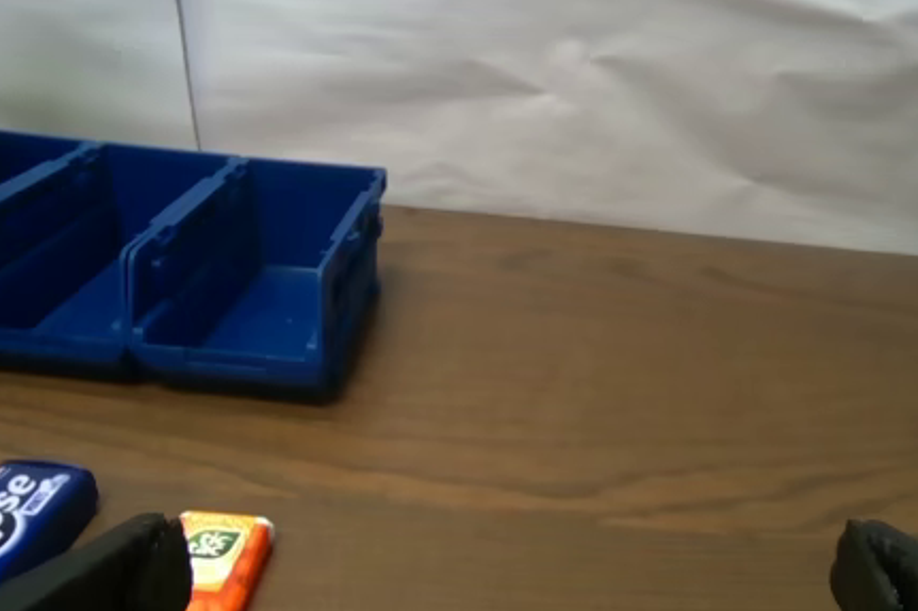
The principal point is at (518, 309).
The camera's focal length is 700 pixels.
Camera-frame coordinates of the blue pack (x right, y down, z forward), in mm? (-188, 79, 262)
